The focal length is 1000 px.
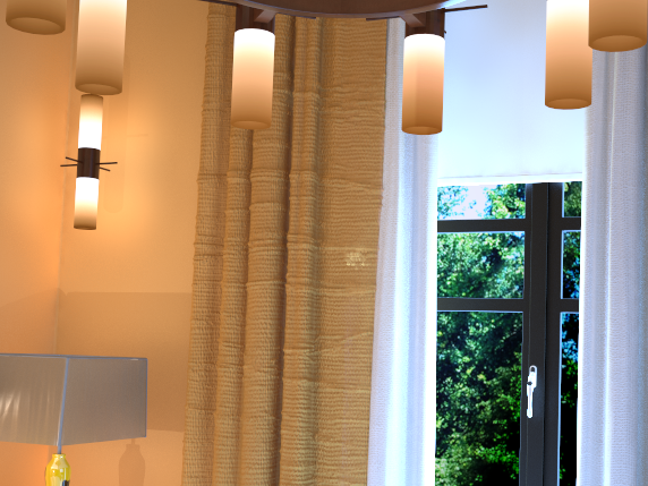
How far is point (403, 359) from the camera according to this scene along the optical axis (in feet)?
11.5

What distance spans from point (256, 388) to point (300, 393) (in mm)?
170

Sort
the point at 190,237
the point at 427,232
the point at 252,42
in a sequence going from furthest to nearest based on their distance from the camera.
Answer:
the point at 190,237 → the point at 427,232 → the point at 252,42

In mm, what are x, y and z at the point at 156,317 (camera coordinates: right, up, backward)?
(-672, -302, -4059)

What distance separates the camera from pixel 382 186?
355 cm

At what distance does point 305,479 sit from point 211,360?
1.91 feet

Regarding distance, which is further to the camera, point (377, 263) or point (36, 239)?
point (36, 239)

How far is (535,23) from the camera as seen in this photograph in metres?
3.77

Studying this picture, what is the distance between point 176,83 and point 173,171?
0.37 meters

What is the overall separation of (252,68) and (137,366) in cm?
187

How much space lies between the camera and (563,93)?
1.84 meters

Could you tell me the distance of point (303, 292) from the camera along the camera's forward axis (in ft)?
11.7

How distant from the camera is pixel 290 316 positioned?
11.7ft

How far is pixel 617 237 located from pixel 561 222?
499 millimetres

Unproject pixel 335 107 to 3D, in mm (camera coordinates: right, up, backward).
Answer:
(44, 489, -3635)

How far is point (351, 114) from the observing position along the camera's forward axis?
3.62 metres

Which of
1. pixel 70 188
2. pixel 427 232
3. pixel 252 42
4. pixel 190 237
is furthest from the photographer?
pixel 70 188

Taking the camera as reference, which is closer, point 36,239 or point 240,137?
point 240,137

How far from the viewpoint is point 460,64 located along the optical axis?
3.88 meters

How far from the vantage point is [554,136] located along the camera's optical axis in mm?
3687

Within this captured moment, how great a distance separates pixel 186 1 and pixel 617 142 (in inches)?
75.1

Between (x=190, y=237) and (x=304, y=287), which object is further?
(x=190, y=237)

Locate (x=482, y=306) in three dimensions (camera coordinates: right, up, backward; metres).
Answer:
(0.59, -0.24, -3.76)
